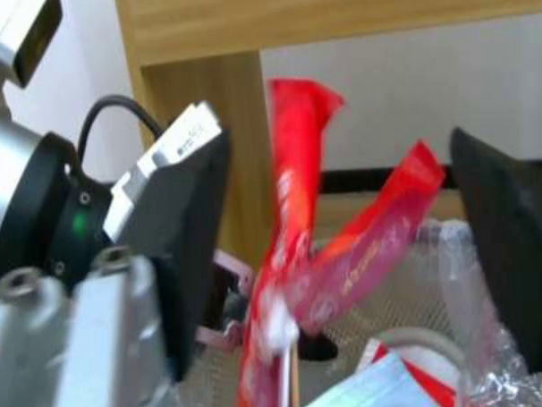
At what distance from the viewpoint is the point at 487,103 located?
0.982 m

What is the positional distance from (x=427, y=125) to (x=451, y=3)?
689 mm

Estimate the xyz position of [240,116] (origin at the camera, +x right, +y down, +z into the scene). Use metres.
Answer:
(-0.052, -0.114, 0.756)

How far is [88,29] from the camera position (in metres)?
1.276

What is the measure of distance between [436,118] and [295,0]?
704 mm

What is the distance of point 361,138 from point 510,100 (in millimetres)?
362

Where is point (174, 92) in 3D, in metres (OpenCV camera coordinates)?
(-0.124, -0.110, 0.575)

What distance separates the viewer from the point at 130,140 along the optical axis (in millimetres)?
1344

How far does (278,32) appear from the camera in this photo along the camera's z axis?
18.14 inches

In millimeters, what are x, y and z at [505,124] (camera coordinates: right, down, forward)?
(564, -141, 986)

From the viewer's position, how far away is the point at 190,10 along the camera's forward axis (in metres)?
0.480

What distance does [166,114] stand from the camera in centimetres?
56.1

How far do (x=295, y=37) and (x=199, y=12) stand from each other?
0.111 m

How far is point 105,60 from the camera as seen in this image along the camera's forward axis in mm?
1295

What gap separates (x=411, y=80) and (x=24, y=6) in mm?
936

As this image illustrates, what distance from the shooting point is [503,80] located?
95.4 centimetres

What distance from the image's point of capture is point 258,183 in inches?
32.38
